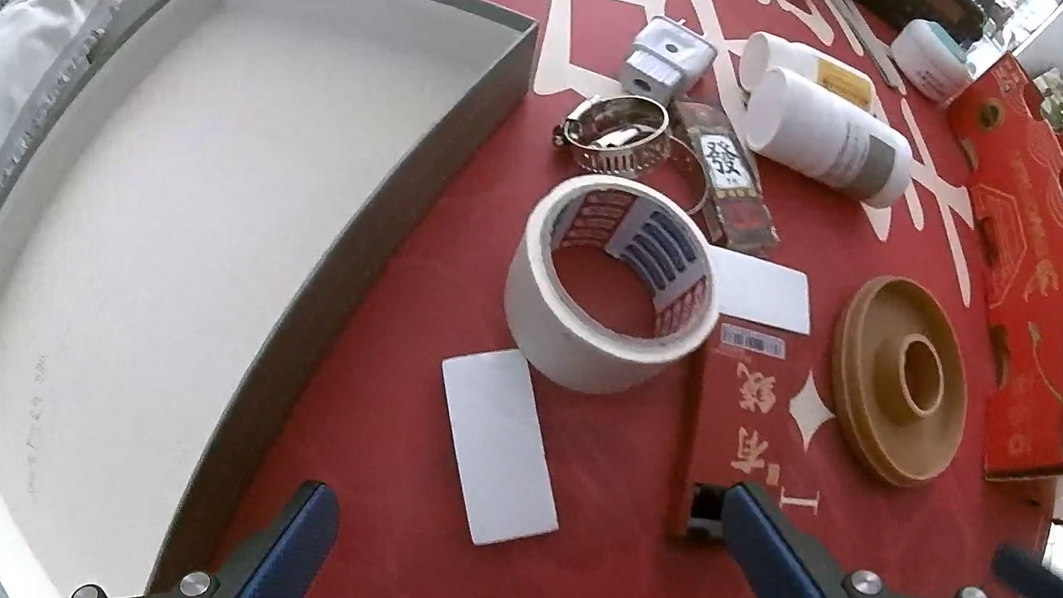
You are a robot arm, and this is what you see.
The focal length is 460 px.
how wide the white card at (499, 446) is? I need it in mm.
About 25 mm, judging by the image.
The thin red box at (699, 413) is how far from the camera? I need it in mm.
That's 134 mm.
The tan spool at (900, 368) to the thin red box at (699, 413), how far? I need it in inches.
Around 3 in.
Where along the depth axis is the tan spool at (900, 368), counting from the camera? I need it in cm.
Somewhere near 13 cm.
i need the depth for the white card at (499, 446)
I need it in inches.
The depth is 5 in.
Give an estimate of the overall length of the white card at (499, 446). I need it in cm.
About 5 cm.
